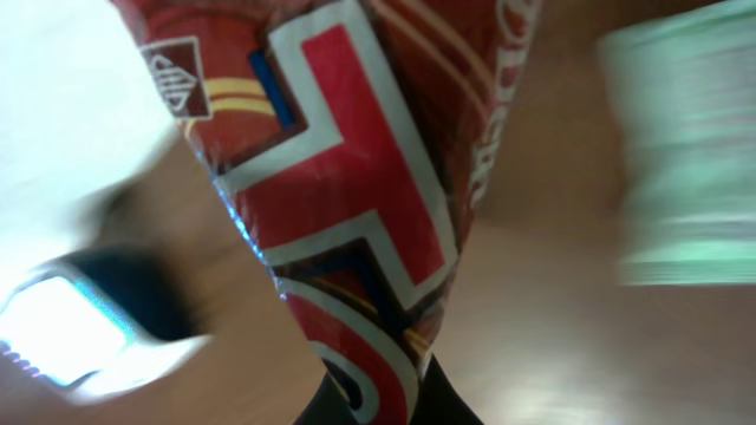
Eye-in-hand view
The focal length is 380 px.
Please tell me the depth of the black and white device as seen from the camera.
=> Approximately 28.3 centimetres.
